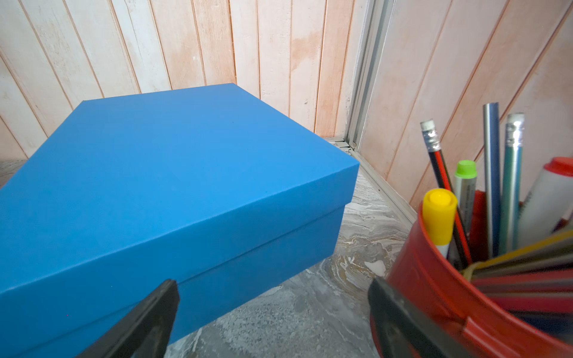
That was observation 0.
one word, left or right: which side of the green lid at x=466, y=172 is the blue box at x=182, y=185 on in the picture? left
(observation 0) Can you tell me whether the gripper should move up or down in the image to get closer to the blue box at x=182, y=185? up
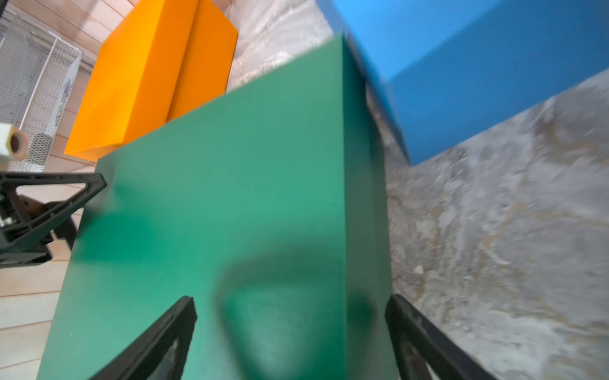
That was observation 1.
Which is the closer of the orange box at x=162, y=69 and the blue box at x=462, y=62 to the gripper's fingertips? blue box
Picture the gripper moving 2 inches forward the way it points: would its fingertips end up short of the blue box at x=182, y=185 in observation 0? yes
